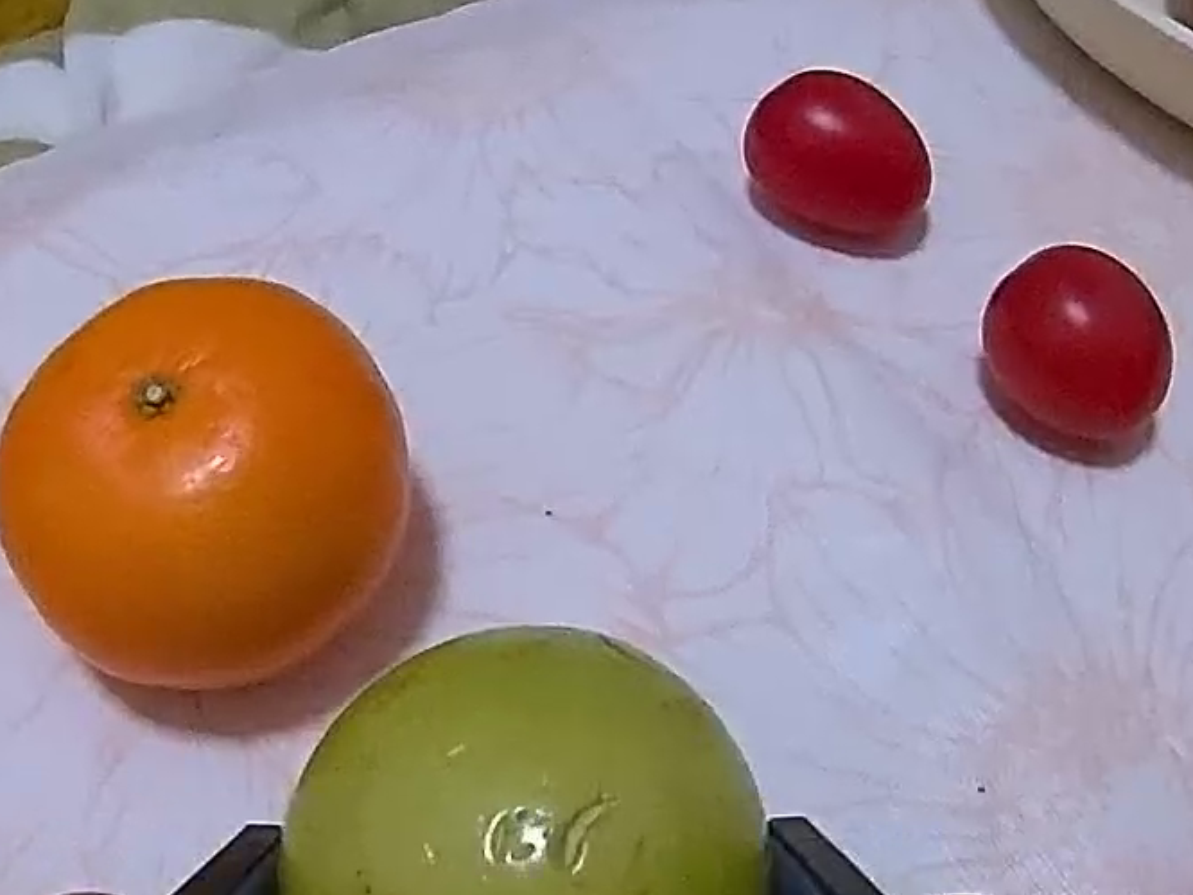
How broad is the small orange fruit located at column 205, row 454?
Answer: 56 millimeters
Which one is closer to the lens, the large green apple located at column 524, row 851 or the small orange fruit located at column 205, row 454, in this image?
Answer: the large green apple
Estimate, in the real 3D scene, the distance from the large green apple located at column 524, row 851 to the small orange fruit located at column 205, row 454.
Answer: 70 millimeters
